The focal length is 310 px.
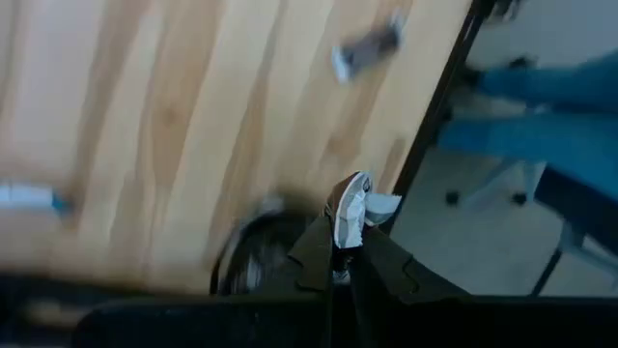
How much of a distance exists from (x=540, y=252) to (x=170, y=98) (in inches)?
83.17

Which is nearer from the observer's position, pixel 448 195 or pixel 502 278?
pixel 448 195

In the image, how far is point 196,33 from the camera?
27.3 cm

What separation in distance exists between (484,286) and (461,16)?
1.787m

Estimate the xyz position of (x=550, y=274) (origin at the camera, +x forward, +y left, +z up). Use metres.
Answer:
(1.829, -1.414, -0.574)

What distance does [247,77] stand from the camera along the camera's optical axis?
0.294 m

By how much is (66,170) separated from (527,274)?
2184mm

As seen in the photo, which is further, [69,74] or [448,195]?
[448,195]

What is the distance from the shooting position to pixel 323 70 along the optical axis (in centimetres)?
31.0

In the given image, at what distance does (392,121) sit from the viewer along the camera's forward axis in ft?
1.131

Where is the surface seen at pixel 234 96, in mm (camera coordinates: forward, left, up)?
(296, 73, 76)

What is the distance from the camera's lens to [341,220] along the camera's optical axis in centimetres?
9.1

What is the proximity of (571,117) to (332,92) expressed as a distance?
2.544 ft

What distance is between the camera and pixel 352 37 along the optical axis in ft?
1.009

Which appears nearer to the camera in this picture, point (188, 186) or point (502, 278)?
point (188, 186)

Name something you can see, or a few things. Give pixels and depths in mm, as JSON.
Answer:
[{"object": "candy", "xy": [350, 215], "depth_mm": 91}]

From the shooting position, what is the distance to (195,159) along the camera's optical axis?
0.997ft

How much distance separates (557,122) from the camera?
31.19 inches
